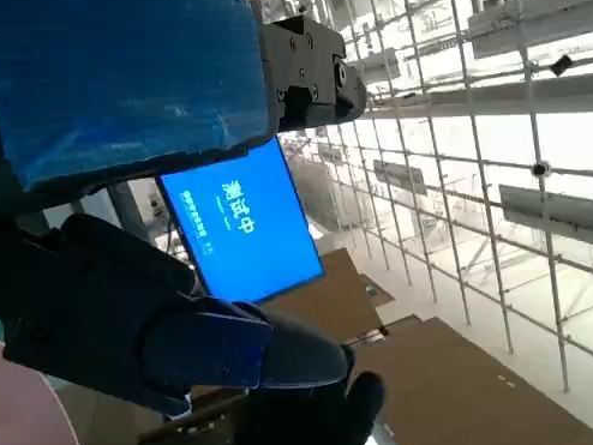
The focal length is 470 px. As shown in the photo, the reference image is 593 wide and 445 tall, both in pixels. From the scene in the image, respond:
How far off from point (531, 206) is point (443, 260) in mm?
1322

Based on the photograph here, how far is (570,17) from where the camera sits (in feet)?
9.067

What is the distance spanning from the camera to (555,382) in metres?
3.395

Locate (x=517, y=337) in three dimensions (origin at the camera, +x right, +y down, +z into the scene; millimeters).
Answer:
(1787, 932, 3828)

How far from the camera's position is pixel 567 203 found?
3309 millimetres

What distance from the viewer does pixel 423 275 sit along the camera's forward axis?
198.17 inches

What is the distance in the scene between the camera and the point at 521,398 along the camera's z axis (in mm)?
2866

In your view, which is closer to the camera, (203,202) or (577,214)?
(203,202)

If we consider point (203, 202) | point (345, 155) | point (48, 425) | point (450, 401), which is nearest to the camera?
point (48, 425)

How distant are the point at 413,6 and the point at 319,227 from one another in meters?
2.952

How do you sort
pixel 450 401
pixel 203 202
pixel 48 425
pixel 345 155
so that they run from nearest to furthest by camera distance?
pixel 48 425
pixel 203 202
pixel 450 401
pixel 345 155

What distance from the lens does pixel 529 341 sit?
12.236 feet

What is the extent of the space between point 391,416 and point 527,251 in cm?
188.3

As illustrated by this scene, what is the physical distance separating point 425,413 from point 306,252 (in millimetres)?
2122

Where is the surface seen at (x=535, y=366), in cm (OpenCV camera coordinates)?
(181.0, 109.1, 357.9)

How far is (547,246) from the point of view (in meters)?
3.633

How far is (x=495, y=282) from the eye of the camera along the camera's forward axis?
418.5 cm

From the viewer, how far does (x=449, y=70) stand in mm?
3889

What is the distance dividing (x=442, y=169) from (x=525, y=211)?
1.008m

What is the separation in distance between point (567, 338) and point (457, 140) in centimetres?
184.0

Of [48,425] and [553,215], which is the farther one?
[553,215]

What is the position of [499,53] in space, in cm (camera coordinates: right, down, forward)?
(141.2, -117.5, 333.5)

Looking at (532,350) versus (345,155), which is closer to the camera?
(532,350)
